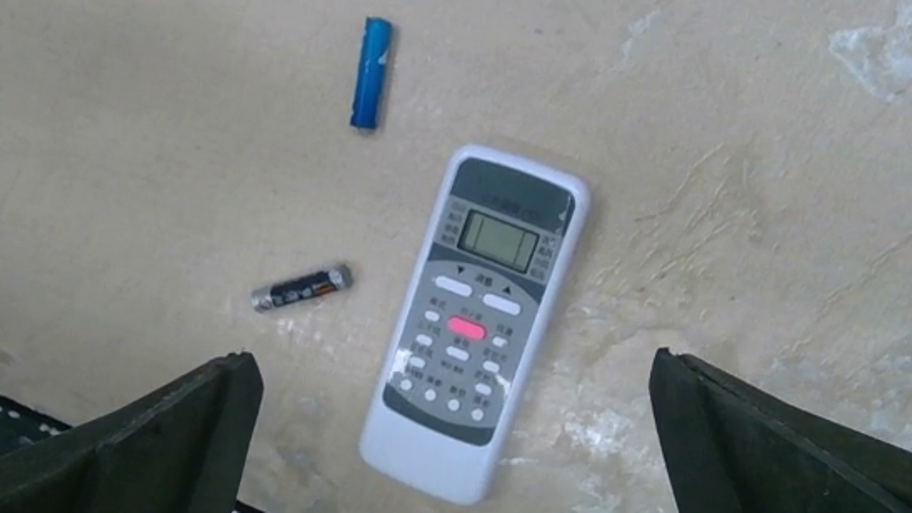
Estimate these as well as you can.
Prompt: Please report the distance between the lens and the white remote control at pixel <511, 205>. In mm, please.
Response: ~262 millimetres.

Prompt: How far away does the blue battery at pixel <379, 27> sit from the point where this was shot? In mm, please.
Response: ~277 millimetres.

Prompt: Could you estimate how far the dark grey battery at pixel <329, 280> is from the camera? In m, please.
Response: ~0.290 metres.

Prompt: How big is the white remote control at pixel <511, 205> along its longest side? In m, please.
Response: ~0.131 metres.

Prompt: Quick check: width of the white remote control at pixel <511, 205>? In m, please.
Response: ~0.052 metres.

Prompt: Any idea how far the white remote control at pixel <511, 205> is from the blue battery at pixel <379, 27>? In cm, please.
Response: ~8.6 centimetres.

